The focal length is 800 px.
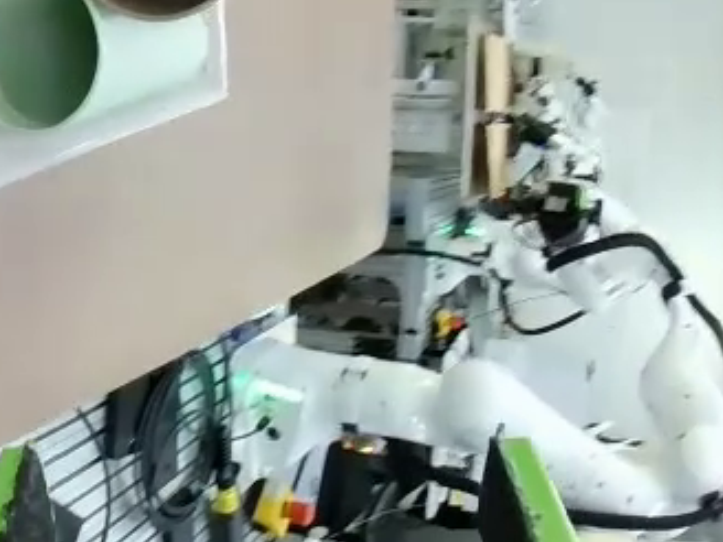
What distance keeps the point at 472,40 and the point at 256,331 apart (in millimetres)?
1530

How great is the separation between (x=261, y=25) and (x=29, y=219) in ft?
1.209

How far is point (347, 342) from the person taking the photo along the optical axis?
108.33 inches

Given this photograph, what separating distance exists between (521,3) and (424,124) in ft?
3.289

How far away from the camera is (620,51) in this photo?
4.503m

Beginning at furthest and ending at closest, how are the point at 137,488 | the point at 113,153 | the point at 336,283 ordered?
1. the point at 336,283
2. the point at 137,488
3. the point at 113,153

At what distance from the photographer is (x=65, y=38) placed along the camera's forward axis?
14.92 inches

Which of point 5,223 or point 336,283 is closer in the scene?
point 5,223

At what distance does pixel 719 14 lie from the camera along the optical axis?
13.960 ft

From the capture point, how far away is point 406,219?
2770 millimetres

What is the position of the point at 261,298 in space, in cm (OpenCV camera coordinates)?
(-10.0, 2.8, 80.2)

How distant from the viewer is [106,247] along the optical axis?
527 mm

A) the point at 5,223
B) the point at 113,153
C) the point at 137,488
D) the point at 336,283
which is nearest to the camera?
the point at 5,223

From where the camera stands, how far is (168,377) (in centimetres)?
89.2

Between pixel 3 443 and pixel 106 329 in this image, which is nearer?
pixel 3 443

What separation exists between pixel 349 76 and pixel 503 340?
2.203m

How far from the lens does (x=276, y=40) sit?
2.550 feet

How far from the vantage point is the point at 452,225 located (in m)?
2.916

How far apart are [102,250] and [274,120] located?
0.312 meters

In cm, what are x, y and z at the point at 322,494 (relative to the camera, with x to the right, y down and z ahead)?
(-11.9, 76.1, 265.1)

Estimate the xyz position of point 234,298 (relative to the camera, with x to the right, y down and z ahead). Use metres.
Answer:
(-0.118, 0.026, 0.739)

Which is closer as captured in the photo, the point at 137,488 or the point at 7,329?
the point at 7,329

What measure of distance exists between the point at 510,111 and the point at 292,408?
1762 mm
